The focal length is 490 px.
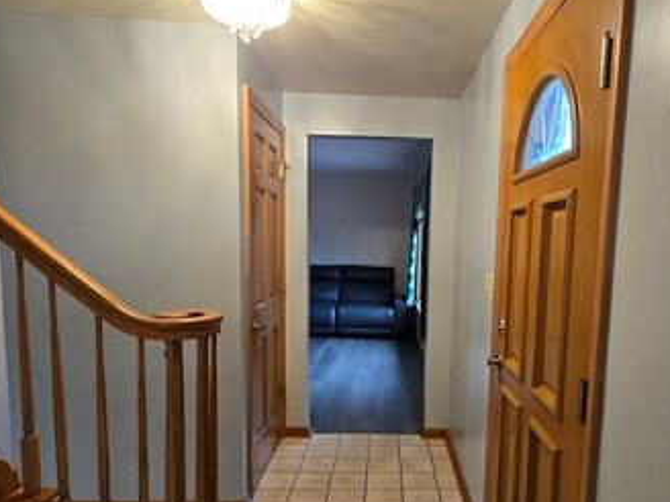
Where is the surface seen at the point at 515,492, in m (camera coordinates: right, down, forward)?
(0.63, 0.84, 1.52)

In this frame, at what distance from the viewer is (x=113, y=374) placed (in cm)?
250

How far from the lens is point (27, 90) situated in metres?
2.53

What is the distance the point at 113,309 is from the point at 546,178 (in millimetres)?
1343

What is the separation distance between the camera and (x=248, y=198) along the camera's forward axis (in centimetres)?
256

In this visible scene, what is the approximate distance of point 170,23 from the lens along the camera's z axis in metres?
2.46

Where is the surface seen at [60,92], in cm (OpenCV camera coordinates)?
(-122, -70, 252)

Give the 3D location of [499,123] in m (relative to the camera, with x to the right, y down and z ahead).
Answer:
(0.71, -0.53, 2.03)

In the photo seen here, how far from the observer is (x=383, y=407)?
4.04m

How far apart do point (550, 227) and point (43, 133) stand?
7.60 ft

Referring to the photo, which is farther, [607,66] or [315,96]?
[315,96]

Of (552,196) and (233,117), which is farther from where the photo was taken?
(233,117)

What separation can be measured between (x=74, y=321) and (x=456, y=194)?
2.31 meters

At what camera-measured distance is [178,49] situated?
247cm

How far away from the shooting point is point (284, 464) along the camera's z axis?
302cm

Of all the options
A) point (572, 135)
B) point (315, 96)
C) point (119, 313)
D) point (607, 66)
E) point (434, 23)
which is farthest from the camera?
point (315, 96)

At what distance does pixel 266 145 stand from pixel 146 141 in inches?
26.1

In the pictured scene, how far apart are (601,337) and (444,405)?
254 cm

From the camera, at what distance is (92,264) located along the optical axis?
2.53 metres

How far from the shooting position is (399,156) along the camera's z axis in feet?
18.2

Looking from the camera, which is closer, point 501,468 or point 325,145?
point 501,468

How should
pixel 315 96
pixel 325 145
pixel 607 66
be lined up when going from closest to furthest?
pixel 607 66 < pixel 315 96 < pixel 325 145

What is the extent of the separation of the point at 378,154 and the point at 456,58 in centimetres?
295
